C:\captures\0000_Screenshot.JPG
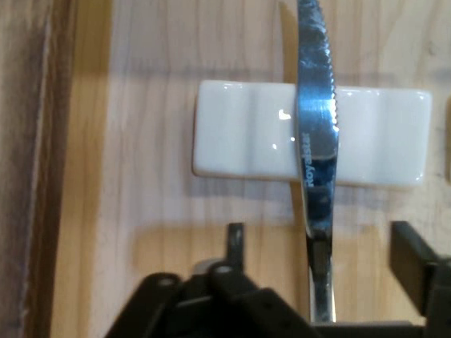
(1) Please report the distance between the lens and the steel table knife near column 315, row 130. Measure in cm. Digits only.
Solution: 21.5
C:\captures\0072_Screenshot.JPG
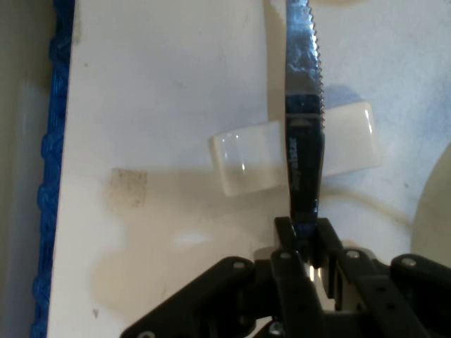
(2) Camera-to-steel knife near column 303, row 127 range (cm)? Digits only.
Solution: 16.4
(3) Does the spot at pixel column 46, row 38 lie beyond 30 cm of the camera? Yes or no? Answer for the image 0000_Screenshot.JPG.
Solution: no
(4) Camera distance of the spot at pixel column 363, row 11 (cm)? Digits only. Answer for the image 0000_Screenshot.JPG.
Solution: 23.8
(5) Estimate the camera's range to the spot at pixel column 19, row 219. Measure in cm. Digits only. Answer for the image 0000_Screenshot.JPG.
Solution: 13.5
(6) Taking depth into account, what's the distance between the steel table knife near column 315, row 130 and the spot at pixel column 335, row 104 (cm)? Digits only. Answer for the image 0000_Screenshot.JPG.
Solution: 1.4
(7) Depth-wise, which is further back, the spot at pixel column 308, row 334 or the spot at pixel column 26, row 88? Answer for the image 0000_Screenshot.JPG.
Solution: spot at pixel column 26, row 88
